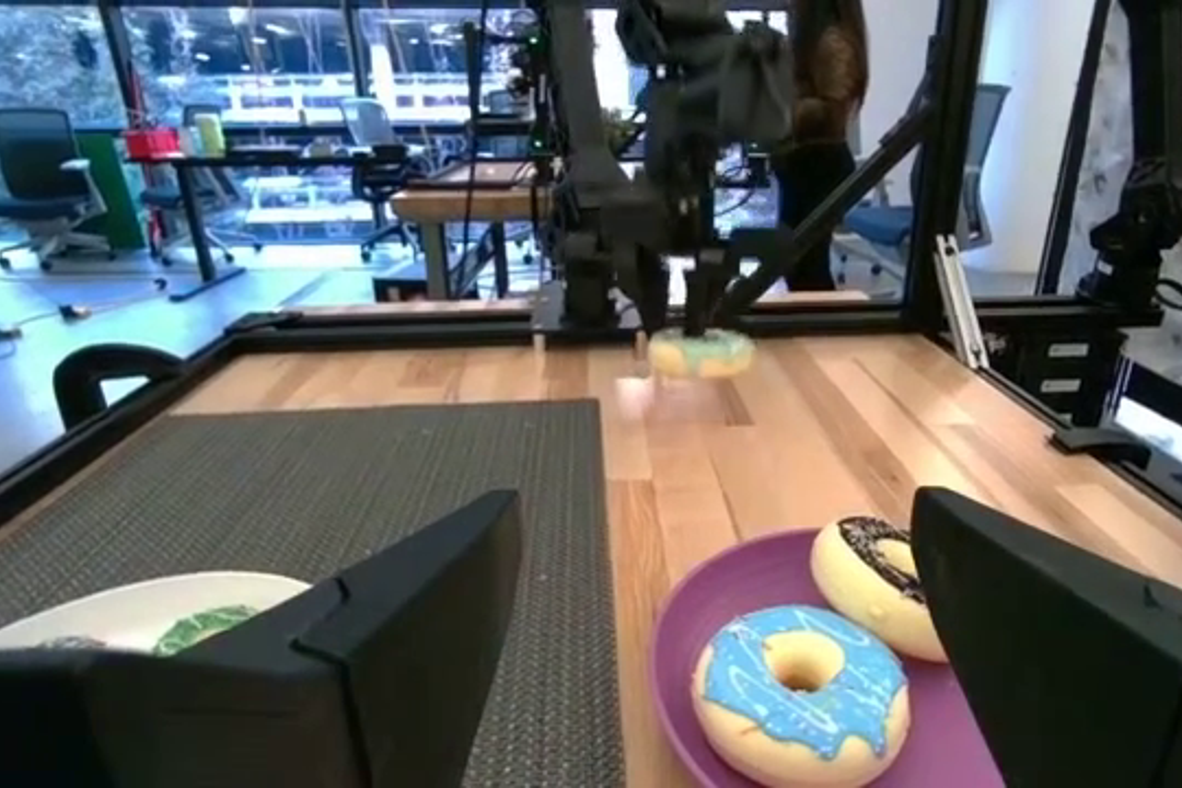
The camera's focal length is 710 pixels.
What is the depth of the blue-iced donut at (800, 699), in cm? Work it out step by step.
Actual size ≈ 7.9 cm
Edges: (694, 697), (907, 697)
Size in pixels = 907 - 694 = 213 px
Distance from the camera = focal length · actual size / size in pixels = 710 · 7.9 / 213 = 26.3 cm
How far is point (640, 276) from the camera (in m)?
0.563
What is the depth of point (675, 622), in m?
0.314
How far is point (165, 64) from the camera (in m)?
3.714
